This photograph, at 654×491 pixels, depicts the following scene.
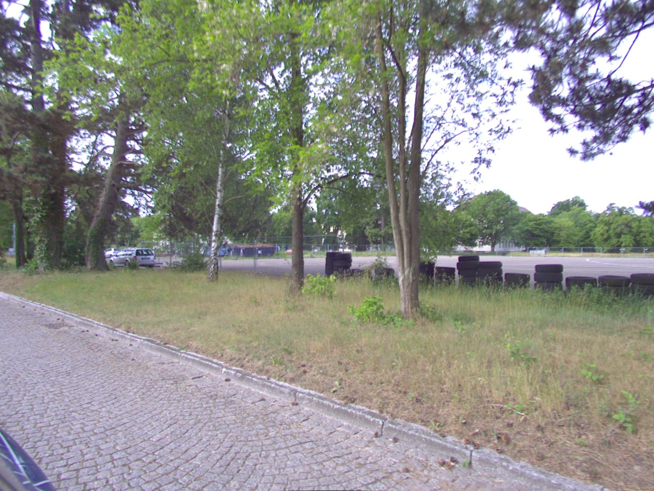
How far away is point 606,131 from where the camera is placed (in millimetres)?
7257

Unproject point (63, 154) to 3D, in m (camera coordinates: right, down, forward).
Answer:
(-12.12, -4.08, 18.91)

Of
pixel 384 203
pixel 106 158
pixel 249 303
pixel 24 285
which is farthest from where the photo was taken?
pixel 106 158

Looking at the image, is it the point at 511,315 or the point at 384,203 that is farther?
the point at 384,203

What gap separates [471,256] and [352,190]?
4.14m

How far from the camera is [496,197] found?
20.8 feet

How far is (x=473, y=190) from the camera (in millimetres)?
6568

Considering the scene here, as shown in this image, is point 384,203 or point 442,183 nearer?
point 442,183

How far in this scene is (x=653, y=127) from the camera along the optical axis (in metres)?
7.12

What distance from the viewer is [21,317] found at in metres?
9.50

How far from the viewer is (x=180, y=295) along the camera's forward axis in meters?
10.9

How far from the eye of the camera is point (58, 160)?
16.8m

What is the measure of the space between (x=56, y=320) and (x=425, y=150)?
345 inches

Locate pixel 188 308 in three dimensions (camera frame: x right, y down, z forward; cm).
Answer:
(-299, 132, 887)

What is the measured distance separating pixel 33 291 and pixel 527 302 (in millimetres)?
13831

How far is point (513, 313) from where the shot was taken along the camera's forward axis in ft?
22.8

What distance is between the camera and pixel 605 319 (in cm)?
640

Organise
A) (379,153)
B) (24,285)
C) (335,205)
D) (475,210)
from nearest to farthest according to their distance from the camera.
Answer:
1. (475,210)
2. (379,153)
3. (335,205)
4. (24,285)

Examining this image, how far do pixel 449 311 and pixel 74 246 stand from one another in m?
25.4

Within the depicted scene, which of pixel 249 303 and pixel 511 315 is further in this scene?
pixel 249 303

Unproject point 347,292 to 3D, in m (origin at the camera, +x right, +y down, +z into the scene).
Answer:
(0.55, 1.21, 10.77)

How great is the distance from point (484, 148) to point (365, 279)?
4.85 metres

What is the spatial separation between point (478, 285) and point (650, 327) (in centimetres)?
526
